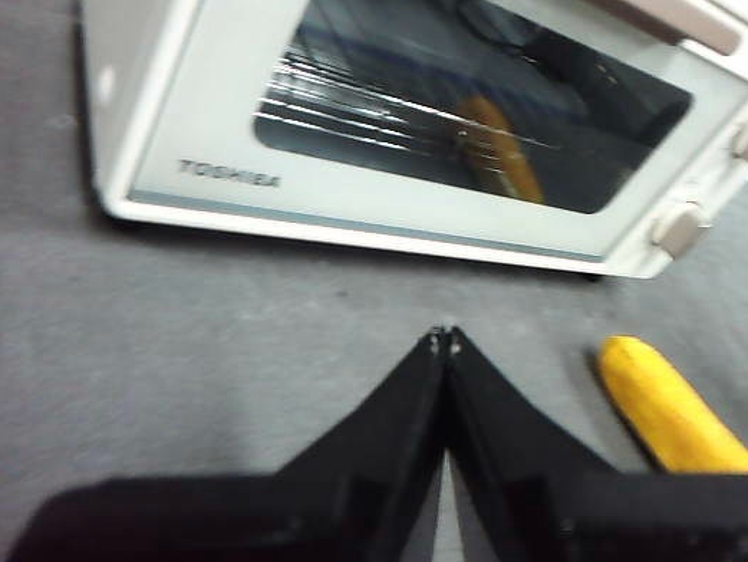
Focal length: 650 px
The corn at x=674, y=406 is positioned to the gripper's right.
Depth-wise, along the approach, the corn at x=674, y=406 lies in front of the fingers by 19 centimetres.
